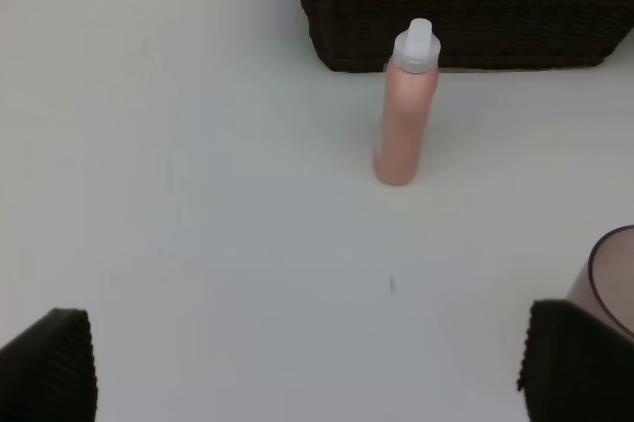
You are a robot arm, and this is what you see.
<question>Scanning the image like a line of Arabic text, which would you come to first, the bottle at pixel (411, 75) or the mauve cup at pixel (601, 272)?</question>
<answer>the mauve cup</answer>
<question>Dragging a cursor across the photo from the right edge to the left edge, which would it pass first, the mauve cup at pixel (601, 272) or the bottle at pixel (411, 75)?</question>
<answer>the mauve cup</answer>
